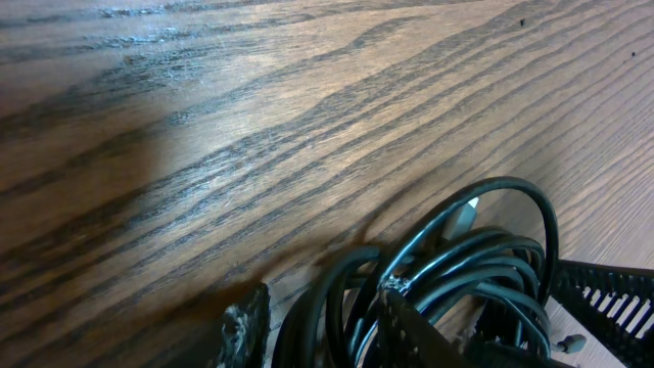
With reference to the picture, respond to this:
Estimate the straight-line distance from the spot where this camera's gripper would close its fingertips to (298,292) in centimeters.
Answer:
1.3

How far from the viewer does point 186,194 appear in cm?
8.1

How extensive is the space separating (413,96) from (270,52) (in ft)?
0.184

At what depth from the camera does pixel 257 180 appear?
0.091 metres

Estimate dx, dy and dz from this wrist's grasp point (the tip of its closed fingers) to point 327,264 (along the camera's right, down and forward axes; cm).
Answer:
(0.1, -0.8, 1.4)

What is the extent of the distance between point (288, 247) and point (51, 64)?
0.069m

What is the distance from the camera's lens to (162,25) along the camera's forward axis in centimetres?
7.2

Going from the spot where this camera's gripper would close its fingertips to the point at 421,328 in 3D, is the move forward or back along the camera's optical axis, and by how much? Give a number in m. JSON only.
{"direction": "back", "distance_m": 0.028}

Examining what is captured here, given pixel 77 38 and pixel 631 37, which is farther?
pixel 631 37

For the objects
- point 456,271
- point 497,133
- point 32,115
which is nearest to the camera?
point 32,115

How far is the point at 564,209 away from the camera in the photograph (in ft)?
0.702

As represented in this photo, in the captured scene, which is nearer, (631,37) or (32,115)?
(32,115)

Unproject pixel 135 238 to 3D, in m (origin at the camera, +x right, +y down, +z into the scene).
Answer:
(-0.044, 0.012, 0.076)

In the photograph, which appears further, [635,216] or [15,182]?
[635,216]

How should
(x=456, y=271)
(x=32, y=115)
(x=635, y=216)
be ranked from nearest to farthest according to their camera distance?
(x=32, y=115), (x=456, y=271), (x=635, y=216)

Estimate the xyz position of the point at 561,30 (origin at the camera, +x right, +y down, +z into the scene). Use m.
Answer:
(0.123, -0.081, 0.173)

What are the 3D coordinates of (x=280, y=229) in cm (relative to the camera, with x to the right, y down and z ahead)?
(-1.4, 1.3, 9.7)

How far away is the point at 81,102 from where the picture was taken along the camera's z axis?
0.217 feet

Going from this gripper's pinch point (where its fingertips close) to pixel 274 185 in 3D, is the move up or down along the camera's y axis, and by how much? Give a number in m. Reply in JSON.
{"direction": "up", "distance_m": 0.033}

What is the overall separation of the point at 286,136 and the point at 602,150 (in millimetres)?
254

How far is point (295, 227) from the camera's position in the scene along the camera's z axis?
0.100m

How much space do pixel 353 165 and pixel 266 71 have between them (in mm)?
40

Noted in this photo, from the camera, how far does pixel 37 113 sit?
63 mm

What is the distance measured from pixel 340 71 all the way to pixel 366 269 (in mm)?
67

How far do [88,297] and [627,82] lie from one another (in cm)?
33.6

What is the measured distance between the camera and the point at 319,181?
102mm

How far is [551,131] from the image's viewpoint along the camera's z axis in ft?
0.608
